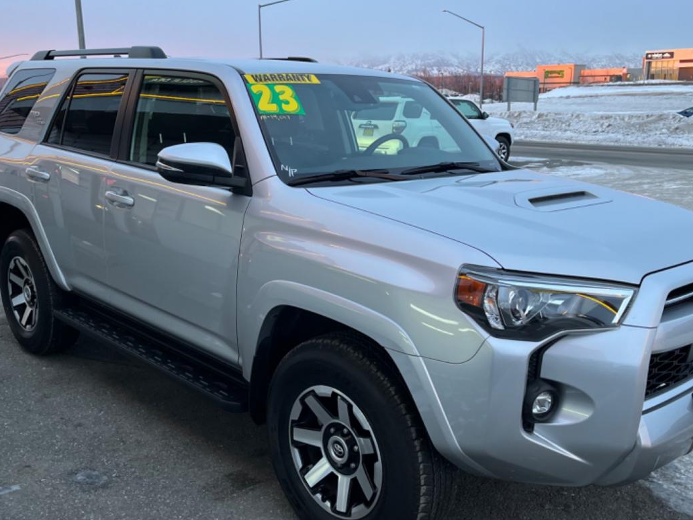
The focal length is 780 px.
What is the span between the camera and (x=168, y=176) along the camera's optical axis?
3334 millimetres

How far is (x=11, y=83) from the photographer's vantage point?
5464 millimetres

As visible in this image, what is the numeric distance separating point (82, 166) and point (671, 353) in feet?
10.5

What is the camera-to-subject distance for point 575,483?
2.53 metres

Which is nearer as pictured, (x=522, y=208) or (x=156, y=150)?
(x=522, y=208)

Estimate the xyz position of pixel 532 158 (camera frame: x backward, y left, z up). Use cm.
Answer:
(-2190, -515, 282)

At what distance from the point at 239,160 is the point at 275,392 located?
1.02 meters

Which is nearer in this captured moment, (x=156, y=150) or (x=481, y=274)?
(x=481, y=274)

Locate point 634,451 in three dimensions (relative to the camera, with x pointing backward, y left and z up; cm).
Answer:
(-246, -90, -60)

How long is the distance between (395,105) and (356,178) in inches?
34.1

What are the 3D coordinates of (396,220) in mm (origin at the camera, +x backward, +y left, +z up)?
(-2801, -178, 143)

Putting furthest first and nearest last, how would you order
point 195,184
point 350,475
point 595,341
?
point 195,184 → point 350,475 → point 595,341

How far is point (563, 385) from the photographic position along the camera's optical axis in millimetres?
2446

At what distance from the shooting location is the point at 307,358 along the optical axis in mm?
2903

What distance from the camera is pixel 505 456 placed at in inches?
98.3

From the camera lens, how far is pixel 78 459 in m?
3.79

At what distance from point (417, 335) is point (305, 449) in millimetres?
829

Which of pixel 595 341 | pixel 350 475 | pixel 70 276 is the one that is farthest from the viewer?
pixel 70 276

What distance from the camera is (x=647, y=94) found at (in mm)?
60872

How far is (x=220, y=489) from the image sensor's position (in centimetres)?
352

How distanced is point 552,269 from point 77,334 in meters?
3.65

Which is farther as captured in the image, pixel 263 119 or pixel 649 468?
pixel 263 119

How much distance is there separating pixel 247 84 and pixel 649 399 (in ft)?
7.20
